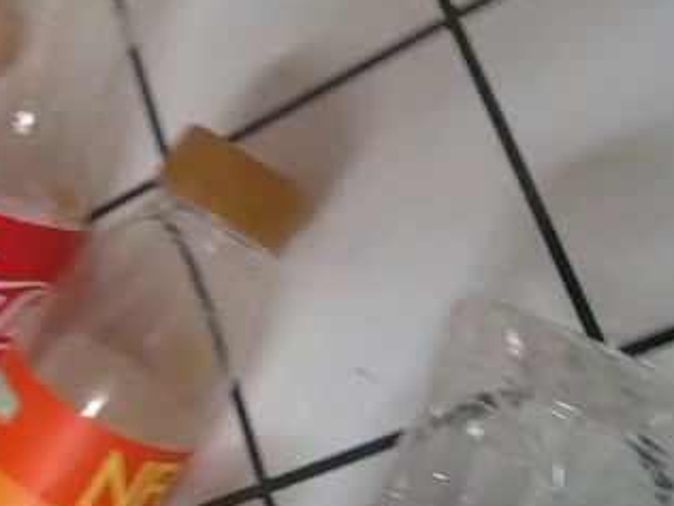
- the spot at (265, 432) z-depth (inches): 9.5
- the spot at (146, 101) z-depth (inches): 10.7
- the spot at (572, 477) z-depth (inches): 8.1
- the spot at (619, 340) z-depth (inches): 8.1
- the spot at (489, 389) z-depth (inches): 8.5
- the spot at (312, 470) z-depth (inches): 9.2
